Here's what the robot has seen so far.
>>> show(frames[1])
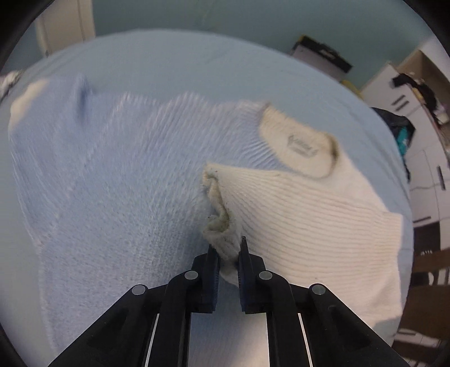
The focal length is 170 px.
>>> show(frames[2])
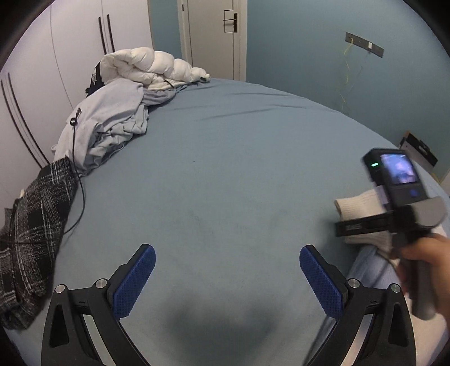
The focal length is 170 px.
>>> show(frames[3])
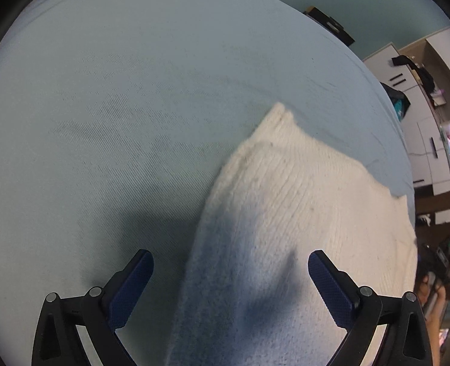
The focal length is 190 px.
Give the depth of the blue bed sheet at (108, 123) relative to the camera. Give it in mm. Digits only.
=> 126
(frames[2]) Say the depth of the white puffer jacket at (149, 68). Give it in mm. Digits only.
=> 470
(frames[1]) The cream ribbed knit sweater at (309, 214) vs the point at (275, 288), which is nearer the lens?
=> point at (275, 288)
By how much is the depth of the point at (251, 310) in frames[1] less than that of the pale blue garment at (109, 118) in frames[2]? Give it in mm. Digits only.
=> 282
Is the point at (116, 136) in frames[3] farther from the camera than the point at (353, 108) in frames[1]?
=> no
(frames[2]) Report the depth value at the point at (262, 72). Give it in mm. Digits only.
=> 1227
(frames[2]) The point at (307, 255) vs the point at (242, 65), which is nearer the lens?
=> point at (307, 255)
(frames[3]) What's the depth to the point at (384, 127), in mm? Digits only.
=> 363
